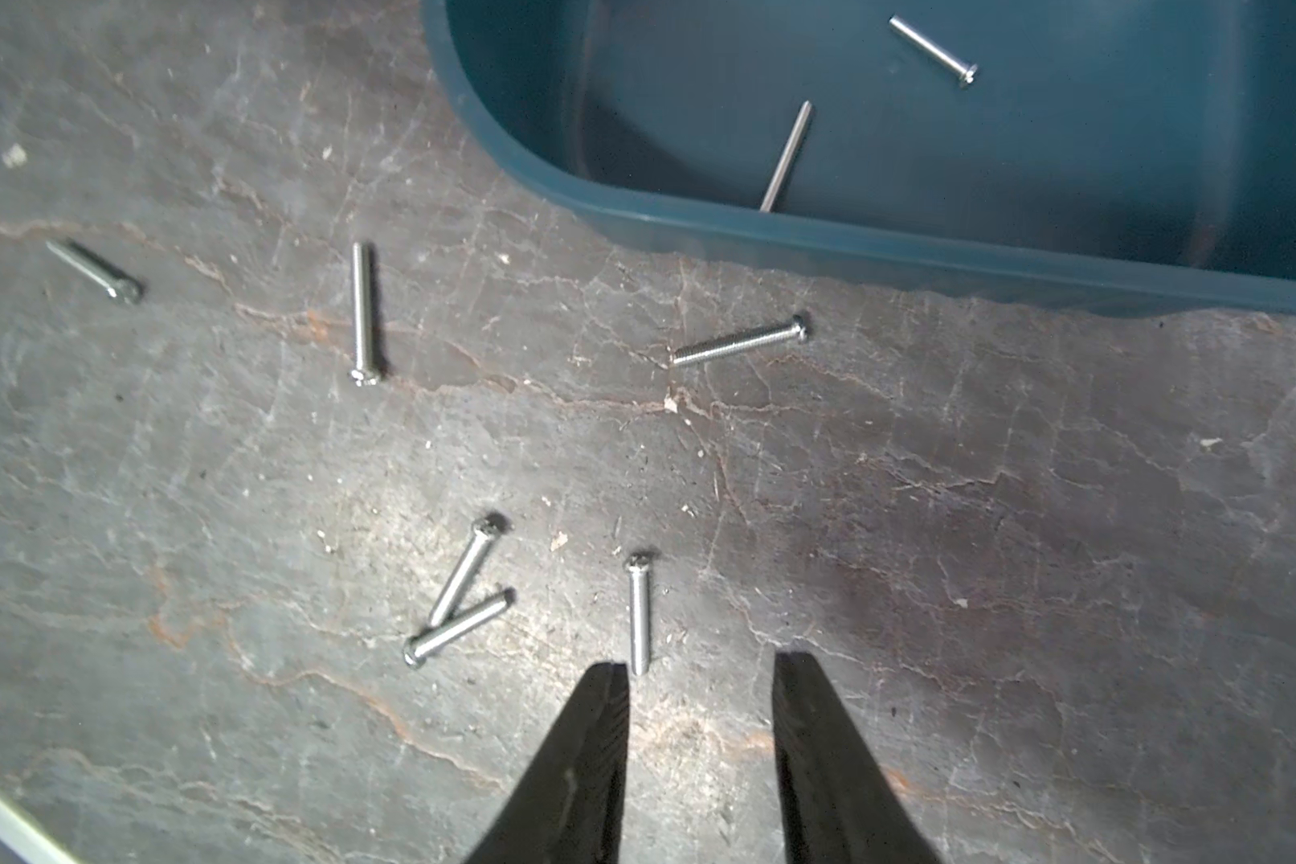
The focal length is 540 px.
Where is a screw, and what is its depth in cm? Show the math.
Pixel: (925, 43)
Edges: (898, 32), (973, 78)
Span in the image = √((973 − 898)² + (78 − 32)²) = 88 px
True span ≈ 2.9 cm
Depth = focal length × true span ÷ span in the image = 540 × 2.9 ÷ 88 = 17.8 cm
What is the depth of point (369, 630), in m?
0.17
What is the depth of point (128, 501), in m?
0.18
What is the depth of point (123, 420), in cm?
17.9
